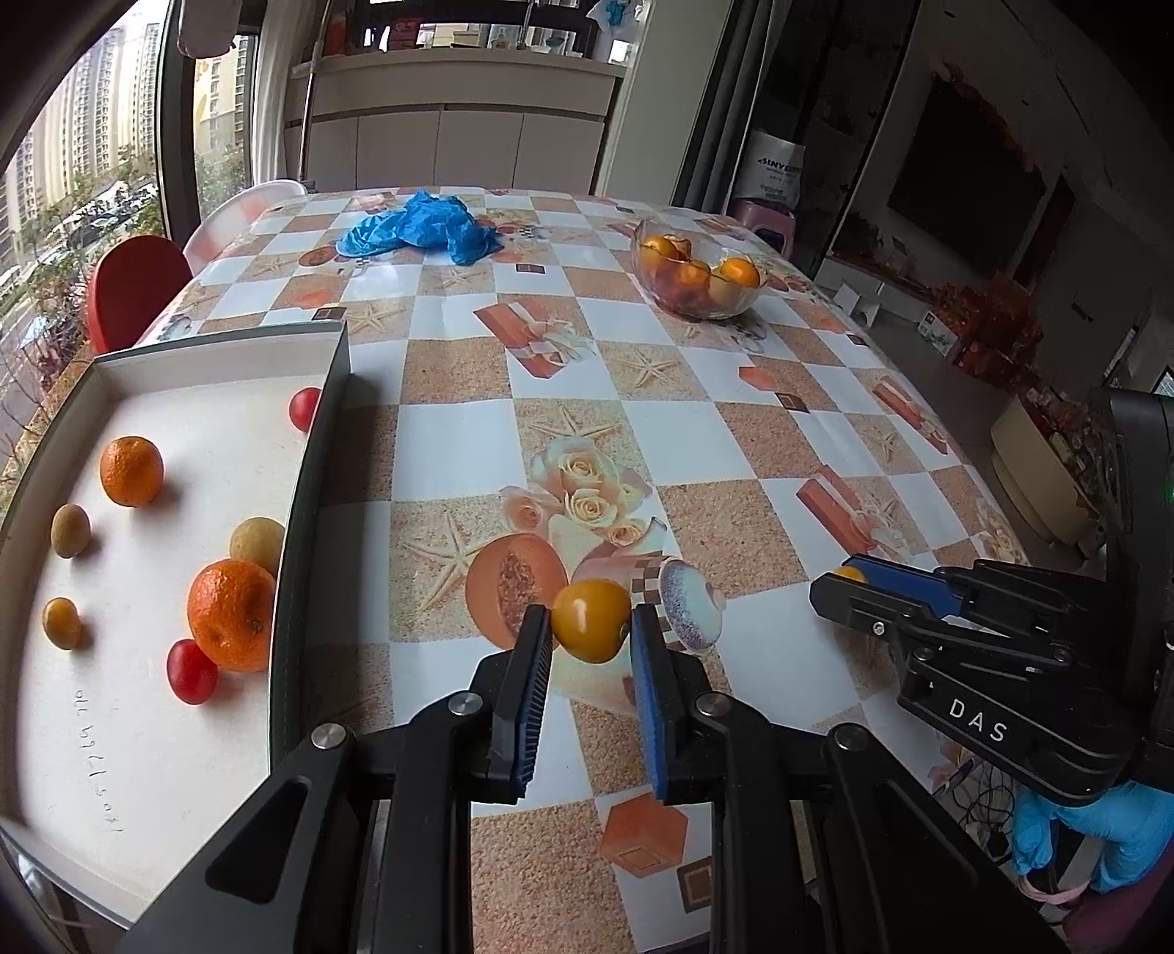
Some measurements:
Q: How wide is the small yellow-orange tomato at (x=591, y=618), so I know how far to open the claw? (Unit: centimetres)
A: Approximately 2.0 centimetres
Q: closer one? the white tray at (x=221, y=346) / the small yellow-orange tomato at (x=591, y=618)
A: The small yellow-orange tomato
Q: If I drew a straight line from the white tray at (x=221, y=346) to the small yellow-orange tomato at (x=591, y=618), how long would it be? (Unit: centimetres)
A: Approximately 25.9 centimetres
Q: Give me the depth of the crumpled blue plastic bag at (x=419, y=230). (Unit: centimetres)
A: Approximately 33.6 centimetres
